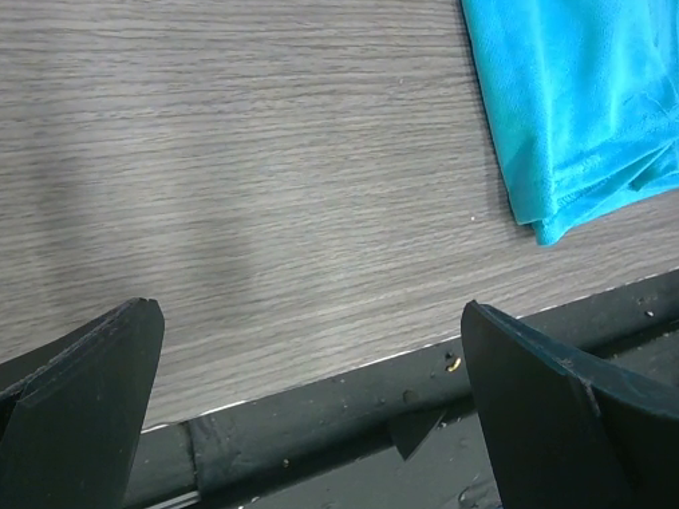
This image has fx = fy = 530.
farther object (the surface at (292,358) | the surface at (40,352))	the surface at (292,358)
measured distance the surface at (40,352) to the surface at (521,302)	0.240 metres
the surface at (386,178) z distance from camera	0.234 metres
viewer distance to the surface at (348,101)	0.222 metres
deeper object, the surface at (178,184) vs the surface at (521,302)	the surface at (521,302)
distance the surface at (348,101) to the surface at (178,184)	0.080 metres
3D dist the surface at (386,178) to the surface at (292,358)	0.088 metres
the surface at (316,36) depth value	0.213 metres
